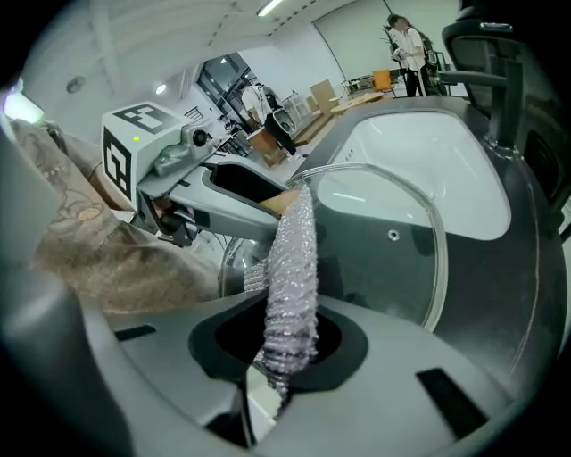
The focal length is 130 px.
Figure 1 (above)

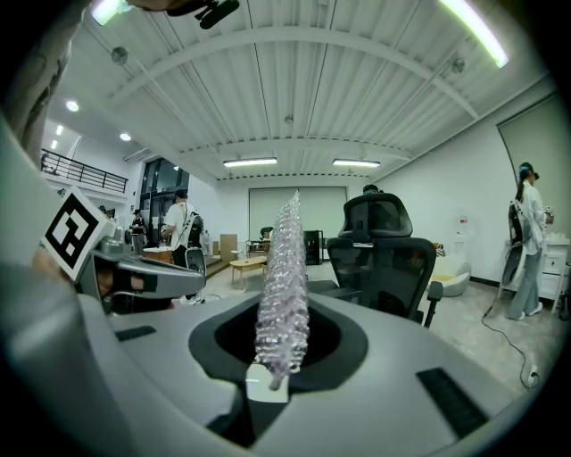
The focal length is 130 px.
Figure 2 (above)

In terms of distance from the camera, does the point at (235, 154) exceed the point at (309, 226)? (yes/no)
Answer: no
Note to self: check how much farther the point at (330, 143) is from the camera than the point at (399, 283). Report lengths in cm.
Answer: 200 centimeters
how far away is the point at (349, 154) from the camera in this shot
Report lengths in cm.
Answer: 291 centimeters
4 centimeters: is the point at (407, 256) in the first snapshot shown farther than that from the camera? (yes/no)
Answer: yes
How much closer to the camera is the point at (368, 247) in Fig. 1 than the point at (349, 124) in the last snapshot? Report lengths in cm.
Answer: 181 centimeters
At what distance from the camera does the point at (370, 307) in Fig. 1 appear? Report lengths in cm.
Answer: 10 centimeters
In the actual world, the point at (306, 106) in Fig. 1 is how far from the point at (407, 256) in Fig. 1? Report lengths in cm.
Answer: 480 centimeters
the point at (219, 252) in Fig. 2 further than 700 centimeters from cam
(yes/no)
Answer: no
